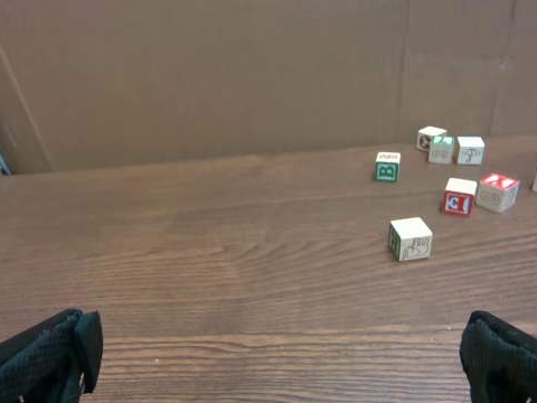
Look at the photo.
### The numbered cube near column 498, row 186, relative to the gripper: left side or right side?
Right, I think.

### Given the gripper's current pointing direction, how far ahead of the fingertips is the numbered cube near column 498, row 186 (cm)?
Approximately 29.2cm.

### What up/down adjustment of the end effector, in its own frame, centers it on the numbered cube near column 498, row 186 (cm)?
It's 8.5cm down.

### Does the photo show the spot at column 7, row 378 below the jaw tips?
Yes.

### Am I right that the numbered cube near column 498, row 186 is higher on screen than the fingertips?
Yes.

